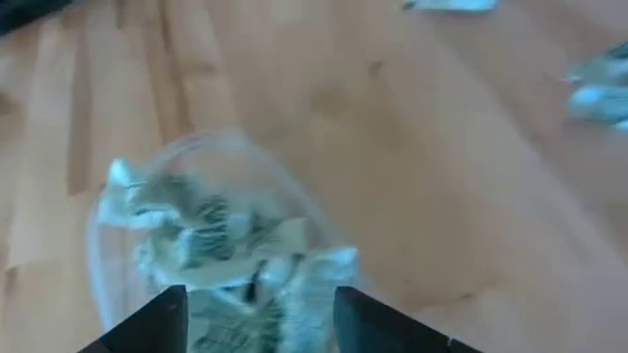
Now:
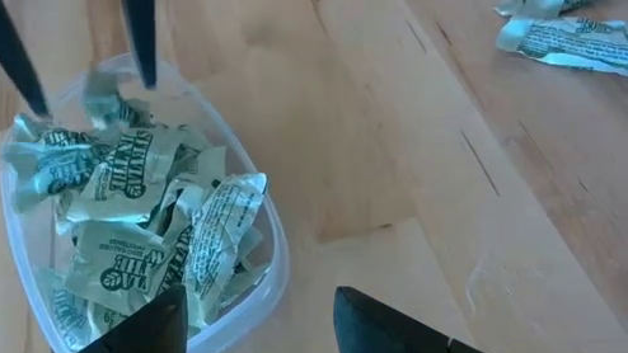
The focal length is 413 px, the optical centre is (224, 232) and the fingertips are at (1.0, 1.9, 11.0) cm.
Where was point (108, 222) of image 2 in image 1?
[199, 291]
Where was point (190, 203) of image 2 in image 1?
[274, 277]
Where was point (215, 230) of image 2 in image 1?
[309, 305]
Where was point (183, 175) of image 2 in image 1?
[263, 246]
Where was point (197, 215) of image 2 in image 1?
[288, 289]
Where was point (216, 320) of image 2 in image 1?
out of view
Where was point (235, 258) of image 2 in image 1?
[329, 333]
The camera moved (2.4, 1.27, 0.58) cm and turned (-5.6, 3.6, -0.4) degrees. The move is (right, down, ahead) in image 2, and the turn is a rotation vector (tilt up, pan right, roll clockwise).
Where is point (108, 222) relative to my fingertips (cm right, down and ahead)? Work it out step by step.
Same point in image 1: (199, 291)
Lens distortion: small
With the camera's turn undone = (199, 291) rotated by (5.6, -3.6, 0.4) degrees = (173, 250)
Parallax in x = 173 - 108 = 65 px
Pixels from centre = 173 - 224 = -51 px
Depth = (focal length * move right - pixels from centre * move ahead) / parallax = (413 * 2.4 - (-51) * 0.58) / 65 = (991.2 - (-29.58)) / 65 = 1020.78 / 65 = 15.7 cm
Right of the camera = (x - centre x) * depth / focal length = (108 - 224) * 15.7 / 413 = -4.4 cm
Down from the camera = (y - centre y) * depth / focal length = (222 - 232) * 15.7 / 413 = -0.4 cm
Offset = (right, down, depth) - fingertips = (-4.4, -0.4, 15.7) - (1.0, 1.9, 11.0) = (-5.4, -2.3, 4.7) cm
If I closed now, would that point be between the fingertips? no
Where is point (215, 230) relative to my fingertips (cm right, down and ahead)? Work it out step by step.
Same point in image 1: (309, 305)
Lens distortion: small
With the camera's turn undone = (309, 305) rotated by (5.6, -3.6, 0.4) degrees = (281, 264)
Parallax in x = 281 - 215 = 66 px
Pixels from centre = 281 - 224 = 57 px
Depth = (focal length * move right - pixels from centre * move ahead) / parallax = (413 * 2.4 - 57 * 0.58) / 66 = (991.2 - 33.06) / 66 = 958.14 / 66 = 14.5 cm
Right of the camera = (x - centre x) * depth / focal length = (215 - 224) * 14.5 / 413 = -0.3 cm
Down from the camera = (y - centre y) * depth / focal length = (230 - 232) * 14.5 / 413 = -0.1 cm
Offset = (right, down, depth) - fingertips = (-0.3, -0.1, 14.5) - (1.0, 1.9, 11.0) = (-1.3, -2.0, 3.5) cm
If I closed now, would that point be between the fingertips? no
